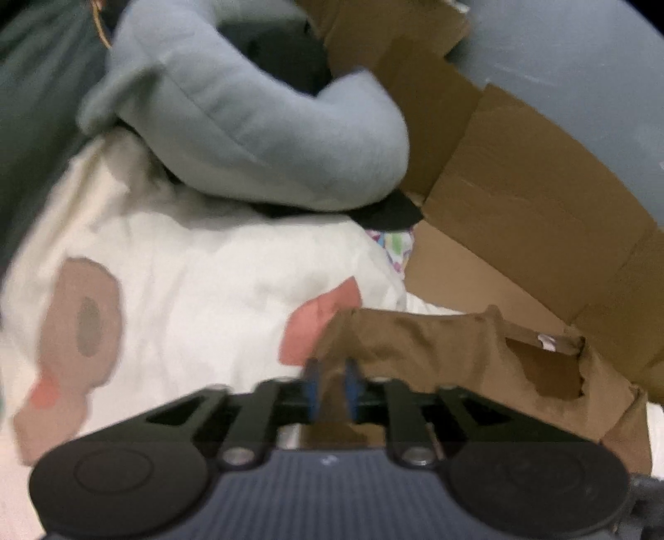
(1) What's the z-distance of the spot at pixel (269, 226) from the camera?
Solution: 21.1 centimeters
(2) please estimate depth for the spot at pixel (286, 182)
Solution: 19.1 centimeters
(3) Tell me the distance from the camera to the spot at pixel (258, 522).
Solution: 3.8 centimeters
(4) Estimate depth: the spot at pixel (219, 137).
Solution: 15.5 centimeters
